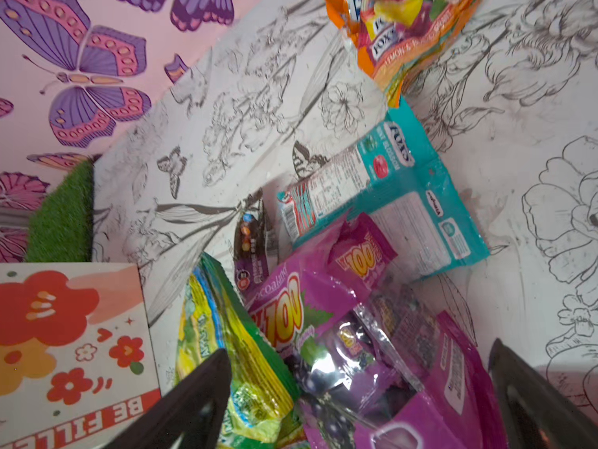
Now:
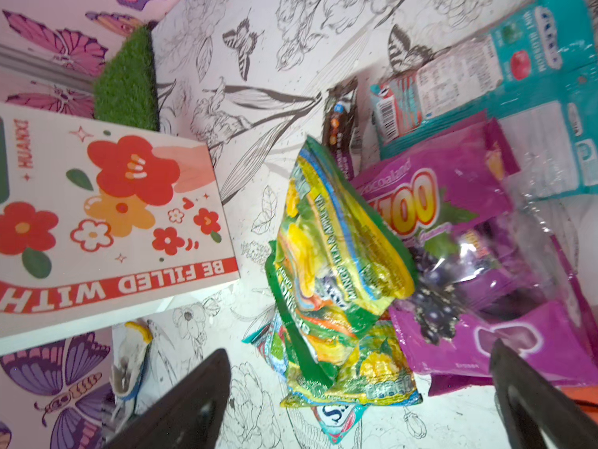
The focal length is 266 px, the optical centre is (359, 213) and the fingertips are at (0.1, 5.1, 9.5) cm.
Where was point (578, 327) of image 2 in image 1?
[460, 413]
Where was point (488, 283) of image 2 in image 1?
[369, 381]
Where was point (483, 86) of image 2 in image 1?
[357, 186]
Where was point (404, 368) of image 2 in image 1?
out of view
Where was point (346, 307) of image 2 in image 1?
[228, 441]
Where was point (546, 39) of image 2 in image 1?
[397, 145]
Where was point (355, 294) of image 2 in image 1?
[231, 424]
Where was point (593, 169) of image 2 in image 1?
[459, 243]
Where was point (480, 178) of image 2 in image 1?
[332, 277]
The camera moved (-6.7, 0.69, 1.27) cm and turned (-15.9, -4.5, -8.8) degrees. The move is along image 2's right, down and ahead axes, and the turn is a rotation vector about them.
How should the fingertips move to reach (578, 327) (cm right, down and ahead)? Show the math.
In image 1: (460, 413)
Lens distortion: small
Corrected for the turn = (460, 413) rotated by (15.9, 4.5, 8.8) degrees = (444, 331)
Disparity in x = 444 - 578 = -134 px
Pixels from centre = 444 - 359 = 85 px
Depth = (focal length * move right - pixels from centre * move ahead) / disparity = (266 * (-6.7) - 85 * 1.27) / (-134) = (-1782.2 - 107.95) / (-134) = -1890.15 / (-134) = 14.1 cm
Right of the camera ~ 11.7 cm
Down from the camera ~ 5.6 cm
Offset = (right, down, depth) - fingertips = (11.7, 5.6, 14.1) - (0.1, 5.1, 9.5) = (11.6, 0.5, 4.6) cm
Between the fingers? no
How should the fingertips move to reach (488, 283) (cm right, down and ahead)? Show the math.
In image 1: (369, 381)
Lens distortion: small
Corrected for the turn = (369, 381) rotated by (15.9, 4.5, 8.8) degrees = (370, 293)
Disparity in x = 370 - 488 = -118 px
Pixels from centre = 370 - 359 = 11 px
Depth = (focal length * move right - pixels from centre * move ahead) / disparity = (266 * (-6.7) - 11 * 1.27) / (-118) = (-1782.2 - 13.97) / (-118) = -1796.17 / (-118) = 15.2 cm
Right of the camera ~ 7.4 cm
Down from the camera ~ 3.7 cm
Offset = (right, down, depth) - fingertips = (7.4, 3.7, 15.2) - (0.1, 5.1, 9.5) = (7.3, -1.4, 5.7) cm
Between the fingers? no
